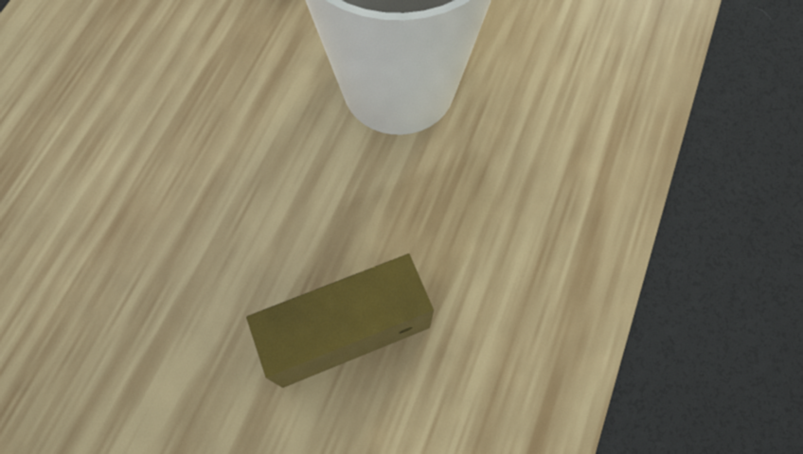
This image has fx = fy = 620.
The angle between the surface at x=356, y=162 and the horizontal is 0°.
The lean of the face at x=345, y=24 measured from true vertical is 7°.
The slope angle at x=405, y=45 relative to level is 83°.
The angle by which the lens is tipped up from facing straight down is 20°.
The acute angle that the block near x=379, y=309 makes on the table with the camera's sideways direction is 22°.
